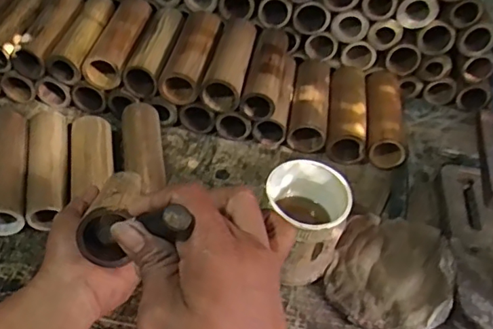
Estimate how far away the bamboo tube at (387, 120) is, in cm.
78.2
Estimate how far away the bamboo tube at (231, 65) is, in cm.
77.4
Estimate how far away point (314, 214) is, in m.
0.553
